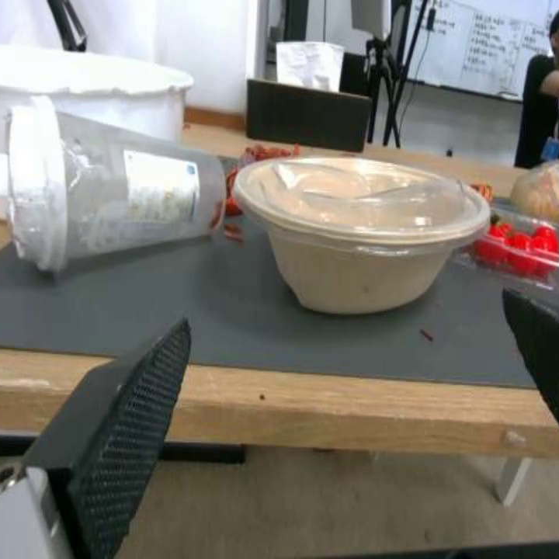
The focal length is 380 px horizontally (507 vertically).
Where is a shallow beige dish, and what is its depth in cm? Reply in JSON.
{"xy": [381, 249], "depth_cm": 22.5}
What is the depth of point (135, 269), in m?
0.298
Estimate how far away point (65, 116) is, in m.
0.260
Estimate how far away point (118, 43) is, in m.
0.717
